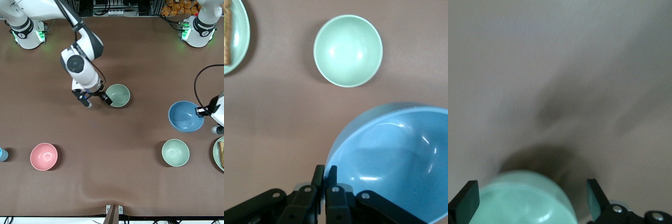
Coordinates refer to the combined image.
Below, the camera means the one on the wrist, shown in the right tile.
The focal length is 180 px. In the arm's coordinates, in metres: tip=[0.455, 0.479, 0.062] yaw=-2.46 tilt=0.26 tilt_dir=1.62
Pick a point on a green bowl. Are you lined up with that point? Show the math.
Green bowl: at (530, 206)
Going straight down, the gripper lands at: (544, 146)
Error right in the picture ≈ -0.018 m
Error up in the picture ≈ -0.082 m
Picture right, in the arm's axes = (cos(yaw), sin(yaw)) = (cos(-2.46), sin(-2.46)) = (-0.777, -0.630)
Picture up, in the arm's axes = (-sin(yaw), cos(yaw)) = (0.630, -0.777)
Move = error right × picture right + error up × picture up = -0.018 × (-0.777, -0.630) + (-0.082) × (0.630, -0.777) = (-0.038, 0.075) m
Target = tip + move = (0.455, 0.479) + (-0.038, 0.075) = (0.417, 0.554) m
Length of the move = √((-0.038)² + 0.075²) = 0.084 m
Lined up (within 0.02 m)? 0.084 ≥ 0.02, so no
